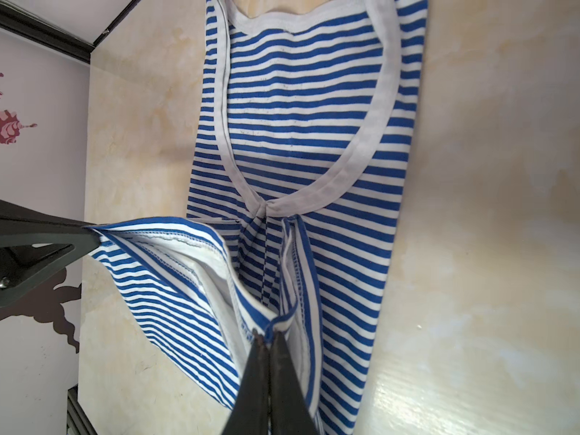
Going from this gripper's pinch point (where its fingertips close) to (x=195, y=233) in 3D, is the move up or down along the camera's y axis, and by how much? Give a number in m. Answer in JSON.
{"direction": "up", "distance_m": 0.036}

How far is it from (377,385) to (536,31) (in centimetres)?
20.2

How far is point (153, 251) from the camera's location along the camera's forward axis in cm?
19.4

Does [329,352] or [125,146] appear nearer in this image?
[329,352]

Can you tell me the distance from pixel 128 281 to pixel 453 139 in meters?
0.26

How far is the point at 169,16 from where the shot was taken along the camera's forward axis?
30.8 centimetres

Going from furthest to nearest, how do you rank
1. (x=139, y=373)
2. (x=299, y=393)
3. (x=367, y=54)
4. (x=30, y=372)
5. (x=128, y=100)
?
(x=30, y=372)
(x=128, y=100)
(x=139, y=373)
(x=367, y=54)
(x=299, y=393)

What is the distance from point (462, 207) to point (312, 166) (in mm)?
98

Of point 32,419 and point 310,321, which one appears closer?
point 310,321

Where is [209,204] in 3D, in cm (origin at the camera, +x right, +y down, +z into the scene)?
(-8.8, -1.4, 25.9)

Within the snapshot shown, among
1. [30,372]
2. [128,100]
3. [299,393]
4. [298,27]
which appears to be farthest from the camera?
[30,372]

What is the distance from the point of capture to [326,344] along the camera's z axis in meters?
0.18

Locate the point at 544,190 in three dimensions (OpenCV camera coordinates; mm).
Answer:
(120, -12, 126)

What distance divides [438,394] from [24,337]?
2.382ft

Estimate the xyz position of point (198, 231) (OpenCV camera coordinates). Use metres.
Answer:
(-0.065, 0.009, 0.168)

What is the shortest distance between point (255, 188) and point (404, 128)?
126 mm

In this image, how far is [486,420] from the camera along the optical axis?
0.14 metres

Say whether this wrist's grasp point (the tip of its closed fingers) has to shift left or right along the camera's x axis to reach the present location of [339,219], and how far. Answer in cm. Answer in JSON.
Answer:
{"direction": "right", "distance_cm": 4.4}

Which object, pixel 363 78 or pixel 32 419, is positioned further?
pixel 32 419

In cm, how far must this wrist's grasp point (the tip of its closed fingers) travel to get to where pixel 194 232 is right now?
10.2

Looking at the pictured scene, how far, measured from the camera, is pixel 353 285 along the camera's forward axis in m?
0.17

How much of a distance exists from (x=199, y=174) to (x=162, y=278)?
0.393ft

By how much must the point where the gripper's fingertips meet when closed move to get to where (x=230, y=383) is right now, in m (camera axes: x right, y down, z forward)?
(-0.043, 0.085, 0.113)

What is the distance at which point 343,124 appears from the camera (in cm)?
17.8

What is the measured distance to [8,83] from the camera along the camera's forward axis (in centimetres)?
42.4

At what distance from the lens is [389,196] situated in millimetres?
161

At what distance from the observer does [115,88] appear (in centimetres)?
40.8
